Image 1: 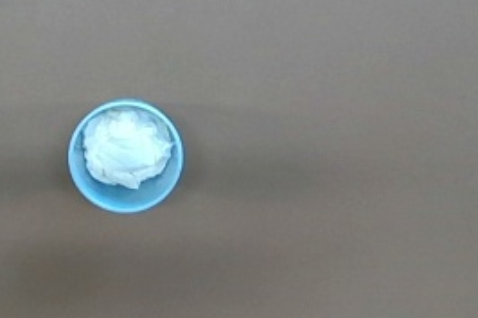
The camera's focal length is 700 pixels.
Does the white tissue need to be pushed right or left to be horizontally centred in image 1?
right
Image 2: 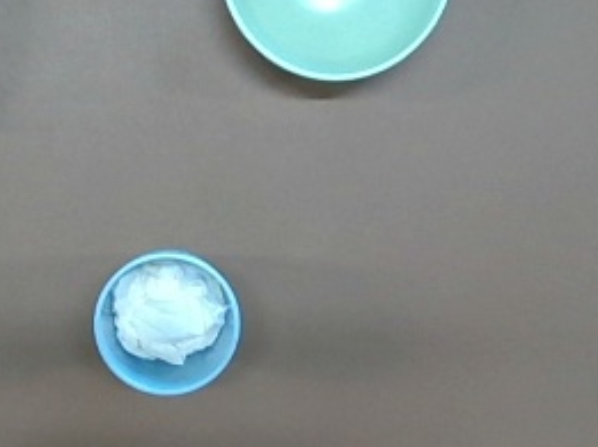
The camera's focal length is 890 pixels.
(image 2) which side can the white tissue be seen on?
left
